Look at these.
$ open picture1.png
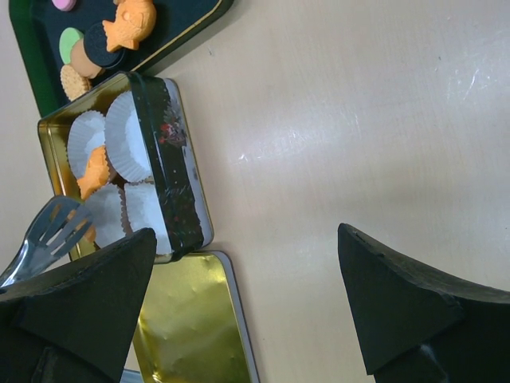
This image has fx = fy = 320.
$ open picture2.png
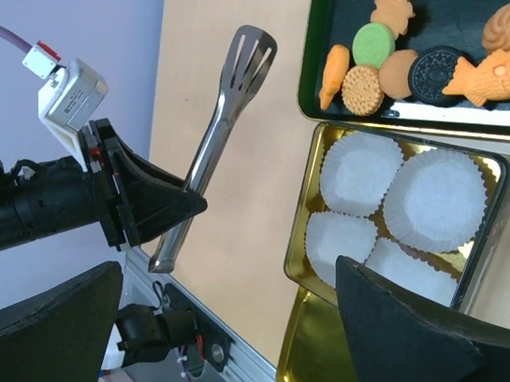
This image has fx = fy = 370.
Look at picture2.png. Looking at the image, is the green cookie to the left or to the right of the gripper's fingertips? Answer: right
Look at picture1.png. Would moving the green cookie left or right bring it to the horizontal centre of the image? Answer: right
